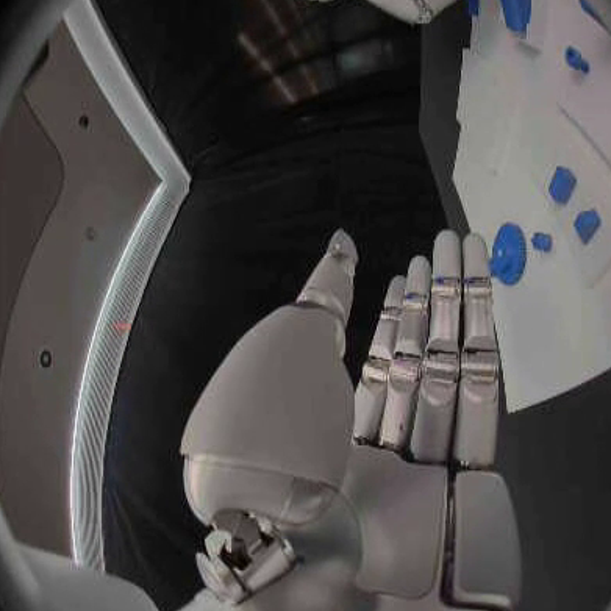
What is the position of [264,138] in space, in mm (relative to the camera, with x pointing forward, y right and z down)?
(1361, -317, -968)

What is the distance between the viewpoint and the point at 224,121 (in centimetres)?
133.0

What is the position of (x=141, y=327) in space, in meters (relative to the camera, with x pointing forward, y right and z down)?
(1.222, -1.130, 0.101)

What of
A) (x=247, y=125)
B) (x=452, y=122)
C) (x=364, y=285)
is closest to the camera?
(x=452, y=122)

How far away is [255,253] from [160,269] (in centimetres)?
89.3

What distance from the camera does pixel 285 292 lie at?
875 millimetres

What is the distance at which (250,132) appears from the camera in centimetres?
138.1

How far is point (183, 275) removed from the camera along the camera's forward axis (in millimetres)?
1203

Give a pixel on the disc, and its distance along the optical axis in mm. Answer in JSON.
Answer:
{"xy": [507, 252], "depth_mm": 164}

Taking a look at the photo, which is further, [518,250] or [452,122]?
[452,122]

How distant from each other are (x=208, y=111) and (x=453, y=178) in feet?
5.61

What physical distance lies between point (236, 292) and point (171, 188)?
1.26 metres

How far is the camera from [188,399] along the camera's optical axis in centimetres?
87.1

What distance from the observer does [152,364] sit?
104.8 cm

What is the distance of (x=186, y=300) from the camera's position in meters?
1.11

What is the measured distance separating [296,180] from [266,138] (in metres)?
0.52

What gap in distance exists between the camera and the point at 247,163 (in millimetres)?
1420

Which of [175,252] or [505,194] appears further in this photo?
[175,252]
